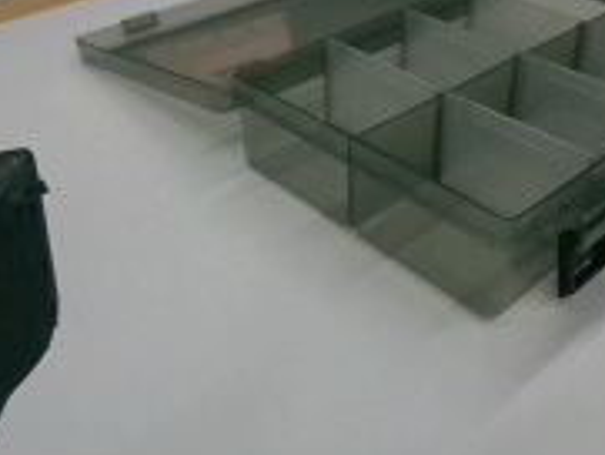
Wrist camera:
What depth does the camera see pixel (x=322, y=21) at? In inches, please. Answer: 16.4 in.
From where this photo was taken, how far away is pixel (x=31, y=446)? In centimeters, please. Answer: 19.8 cm, roughly.
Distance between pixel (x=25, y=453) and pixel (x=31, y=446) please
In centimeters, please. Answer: That's roughly 0.2 cm.
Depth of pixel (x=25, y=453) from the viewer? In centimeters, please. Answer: I'd estimate 19.7 cm.
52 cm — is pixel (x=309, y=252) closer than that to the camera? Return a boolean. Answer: True
